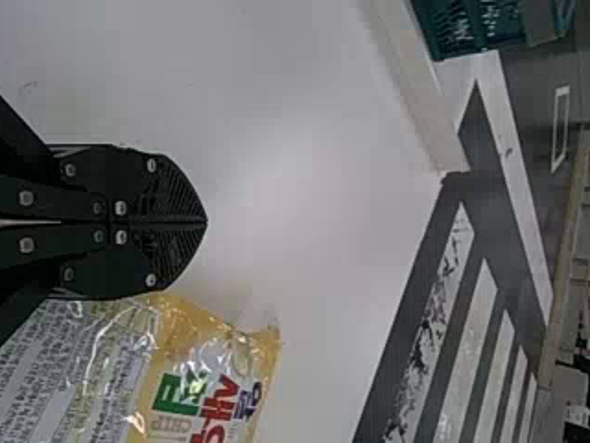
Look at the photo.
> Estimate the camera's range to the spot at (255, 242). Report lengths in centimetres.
32.6
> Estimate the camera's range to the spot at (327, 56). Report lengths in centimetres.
38.0
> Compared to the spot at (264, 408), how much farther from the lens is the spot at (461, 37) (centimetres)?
16.5
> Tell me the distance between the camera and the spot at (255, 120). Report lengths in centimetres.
31.8
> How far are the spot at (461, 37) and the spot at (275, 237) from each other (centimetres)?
38.6
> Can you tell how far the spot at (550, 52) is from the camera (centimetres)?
458.3
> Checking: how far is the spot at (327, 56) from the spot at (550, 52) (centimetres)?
553.1
